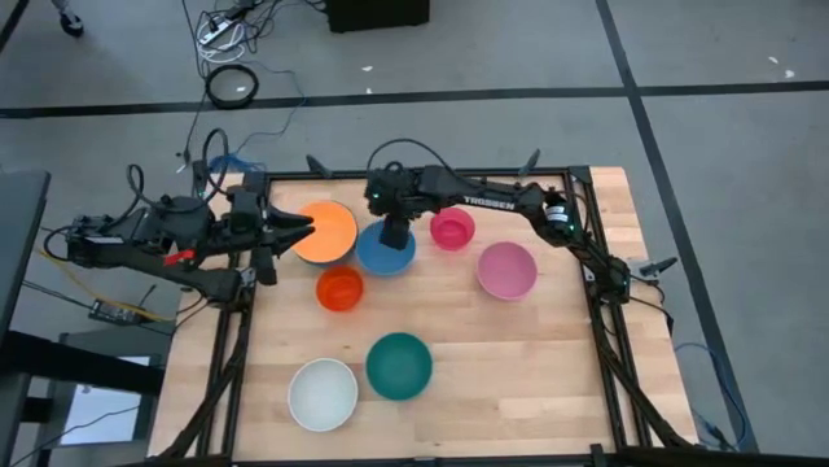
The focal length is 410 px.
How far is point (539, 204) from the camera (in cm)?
73.2
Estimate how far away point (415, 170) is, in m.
0.806
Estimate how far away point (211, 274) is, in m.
0.906
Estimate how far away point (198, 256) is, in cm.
65.7
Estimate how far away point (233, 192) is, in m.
0.645
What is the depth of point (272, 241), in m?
0.660
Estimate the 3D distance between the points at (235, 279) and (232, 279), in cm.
1.1
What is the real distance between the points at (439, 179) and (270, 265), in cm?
33.2
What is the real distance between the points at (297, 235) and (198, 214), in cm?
15.8
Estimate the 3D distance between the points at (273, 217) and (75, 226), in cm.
34.7
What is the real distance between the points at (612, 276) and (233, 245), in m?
0.756
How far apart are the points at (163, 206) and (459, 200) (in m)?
0.476
